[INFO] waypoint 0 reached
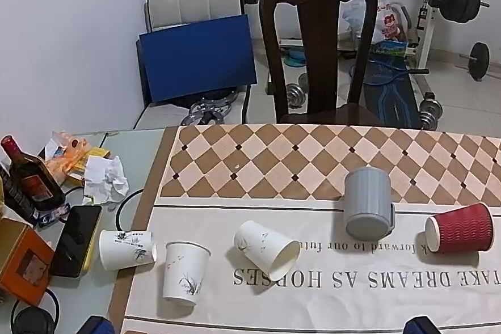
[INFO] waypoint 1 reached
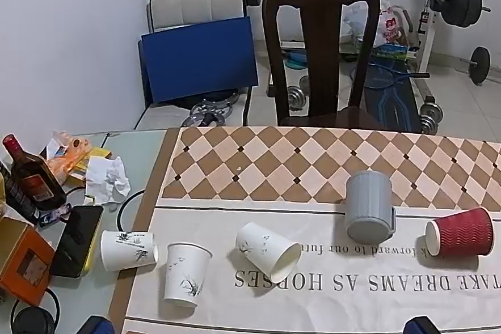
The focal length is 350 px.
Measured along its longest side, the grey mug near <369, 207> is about 14 centimetres.
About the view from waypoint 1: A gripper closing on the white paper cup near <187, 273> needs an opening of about 7 centimetres.
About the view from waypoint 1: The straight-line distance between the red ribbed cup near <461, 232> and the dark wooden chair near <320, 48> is 89 centimetres.
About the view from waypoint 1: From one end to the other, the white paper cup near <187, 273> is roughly 10 centimetres.
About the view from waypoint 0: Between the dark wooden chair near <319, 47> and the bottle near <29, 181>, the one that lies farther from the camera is the dark wooden chair.
